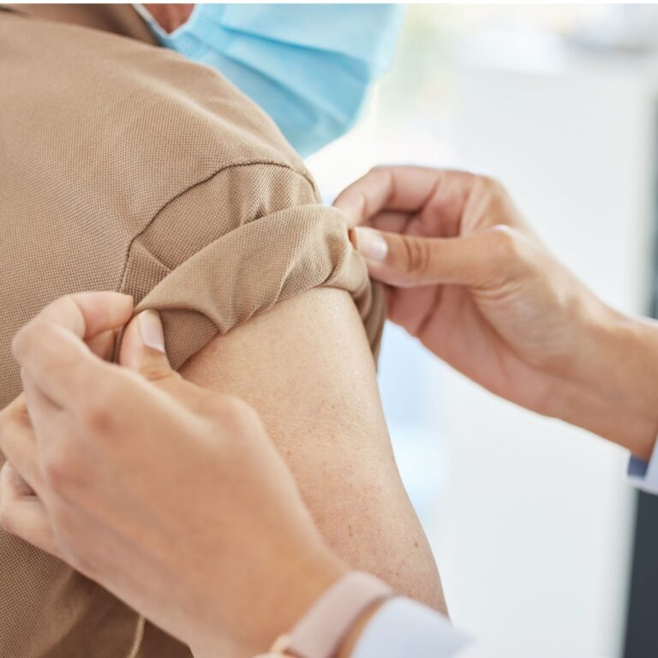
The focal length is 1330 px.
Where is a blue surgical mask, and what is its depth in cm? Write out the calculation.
Pixel: (295, 59)
Endpoints: (156, 35), (382, 73)
Apparent size = √((382 − 156)² + (73 − 35)²) = 229 px
Actual size ≈ 10.5 cm
Depth = focal length × actual size ÷ apparent size = 1330 × 10.5 ÷ 229 = 61.0 cm
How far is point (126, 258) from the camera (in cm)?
46.3
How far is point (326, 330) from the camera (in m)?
0.484
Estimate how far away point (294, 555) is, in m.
0.394
